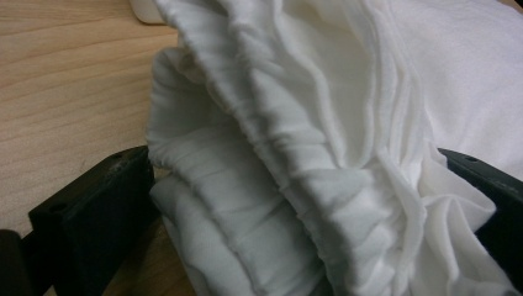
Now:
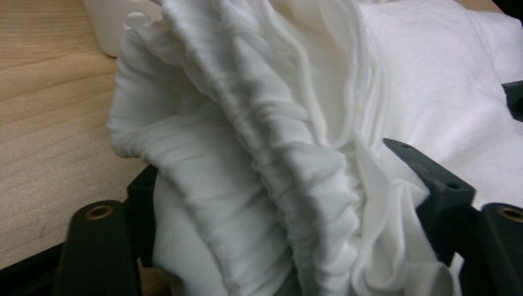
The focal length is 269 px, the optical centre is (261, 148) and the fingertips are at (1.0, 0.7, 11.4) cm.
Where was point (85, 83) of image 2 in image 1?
[120, 44]
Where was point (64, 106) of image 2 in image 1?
[102, 62]
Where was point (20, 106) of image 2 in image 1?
[63, 60]
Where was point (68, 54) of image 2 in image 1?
[104, 19]
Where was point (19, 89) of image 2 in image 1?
[61, 45]
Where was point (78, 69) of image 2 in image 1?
[113, 32]
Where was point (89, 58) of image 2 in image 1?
[123, 23]
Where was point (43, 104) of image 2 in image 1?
[83, 59]
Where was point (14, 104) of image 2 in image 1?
[57, 57]
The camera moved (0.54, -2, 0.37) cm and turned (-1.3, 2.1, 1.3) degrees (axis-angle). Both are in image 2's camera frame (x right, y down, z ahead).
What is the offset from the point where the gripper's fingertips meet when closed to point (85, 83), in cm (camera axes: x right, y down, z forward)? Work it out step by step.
Same point in image 1: (120, 44)
Lens distortion: small
With the camera's turn undone = (120, 44) rotated by (1.3, -2.1, -1.3) degrees = (103, 38)
Shift in y = 38 - 83 = -45 px
Pixels from centre = 38 - 148 = -110 px
Depth = (focal length · move down - pixels from centre · move ahead) / shift = (269 · (-2) - (-110) · 0.37) / (-45) = (-538 - (-40.7)) / (-45) = -497.3 / (-45) = 11.1 cm
Right of the camera = (x - centre x) · depth / focal length = (85 - 261) · 11.1 / 269 = -7.3 cm
Down from the camera = (y - centre y) · depth / focal length = (83 - 148) · 11.1 / 269 = -2.7 cm
From the fingertips = (right, down, depth) - fingertips = (-7.3, -2.7, 11.1) - (1.0, 0.7, 11.4) = (-8.3, -3.4, -0.3) cm
Would the fingertips close on that exact spot? no
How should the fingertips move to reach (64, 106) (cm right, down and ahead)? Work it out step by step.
Same point in image 1: (102, 62)
Lens distortion: small
With the camera's turn undone = (102, 62) rotated by (1.3, -2.1, -1.3) degrees = (85, 57)
Shift in y = 57 - 106 = -49 px
Pixels from centre = 57 - 148 = -91 px
Depth = (focal length · move down - pixels from centre · move ahead) / shift = (269 · (-2) - (-91) · 0.37) / (-49) = (-538 - (-33.67)) / (-49) = -504.33 / (-49) = 10.3 cm
Right of the camera = (x - centre x) · depth / focal length = (64 - 261) · 10.3 / 269 = -7.5 cm
Down from the camera = (y - centre y) · depth / focal length = (106 - 148) · 10.3 / 269 = -1.6 cm
From the fingertips = (right, down, depth) - fingertips = (-7.5, -1.6, 10.3) - (1.0, 0.7, 11.4) = (-8.5, -2.3, -1.1) cm
Would the fingertips close on that exact spot? no
